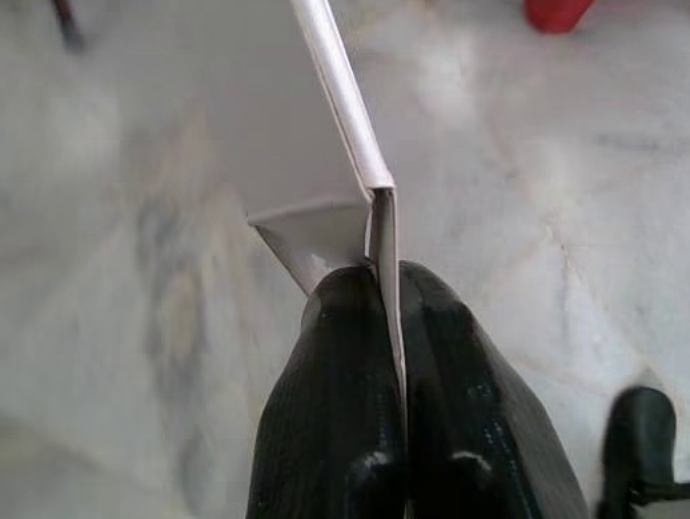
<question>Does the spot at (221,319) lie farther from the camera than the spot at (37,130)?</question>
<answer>nope</answer>
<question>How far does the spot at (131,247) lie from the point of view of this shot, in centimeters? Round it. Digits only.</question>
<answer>71</answer>
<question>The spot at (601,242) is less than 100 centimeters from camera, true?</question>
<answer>yep</answer>
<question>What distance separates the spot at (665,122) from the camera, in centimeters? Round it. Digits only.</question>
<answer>74</answer>
